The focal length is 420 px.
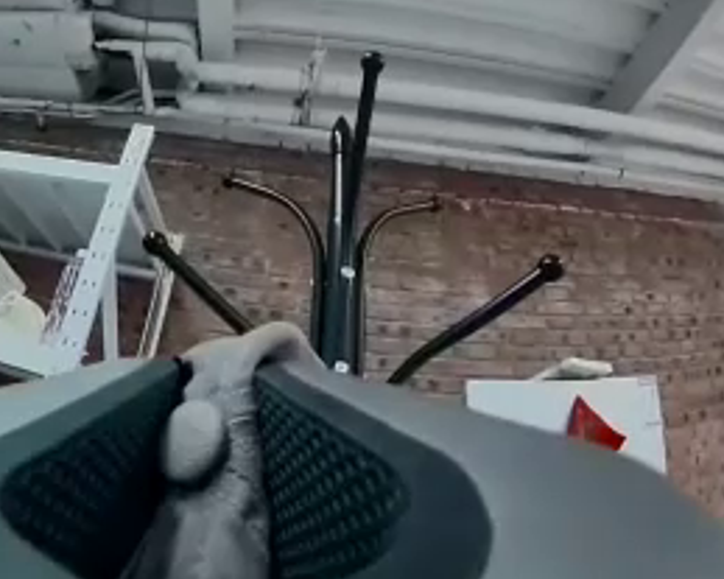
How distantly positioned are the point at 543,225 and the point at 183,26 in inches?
67.58

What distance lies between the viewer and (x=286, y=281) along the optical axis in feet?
4.978

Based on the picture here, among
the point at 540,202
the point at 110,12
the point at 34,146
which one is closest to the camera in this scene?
the point at 110,12

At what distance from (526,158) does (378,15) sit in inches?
33.62

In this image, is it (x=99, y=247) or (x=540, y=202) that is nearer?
(x=99, y=247)

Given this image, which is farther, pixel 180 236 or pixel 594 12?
pixel 594 12

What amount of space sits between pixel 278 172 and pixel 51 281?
38.86 inches

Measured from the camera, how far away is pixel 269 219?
5.200 ft

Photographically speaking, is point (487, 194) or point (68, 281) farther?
point (487, 194)

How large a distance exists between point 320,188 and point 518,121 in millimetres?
862

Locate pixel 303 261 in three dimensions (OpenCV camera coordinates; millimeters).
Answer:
(-209, -97, 1557)

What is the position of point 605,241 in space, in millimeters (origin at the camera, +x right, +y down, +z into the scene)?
(1098, -158, 1930)

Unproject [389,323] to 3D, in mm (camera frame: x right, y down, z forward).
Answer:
(97, 116, 1555)

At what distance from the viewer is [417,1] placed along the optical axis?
1440mm

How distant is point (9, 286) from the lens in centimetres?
92.1

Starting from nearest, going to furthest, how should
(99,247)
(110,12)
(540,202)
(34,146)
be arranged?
(99,247) → (110,12) → (34,146) → (540,202)

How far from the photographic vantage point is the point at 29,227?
1.058 m

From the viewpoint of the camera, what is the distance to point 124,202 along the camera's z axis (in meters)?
0.767

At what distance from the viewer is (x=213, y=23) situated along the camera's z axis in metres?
1.270

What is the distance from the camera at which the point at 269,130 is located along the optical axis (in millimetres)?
1502

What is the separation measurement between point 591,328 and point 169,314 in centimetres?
158.8

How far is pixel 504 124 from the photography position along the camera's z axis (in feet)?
5.476

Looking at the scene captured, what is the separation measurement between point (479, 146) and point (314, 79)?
2.443 feet
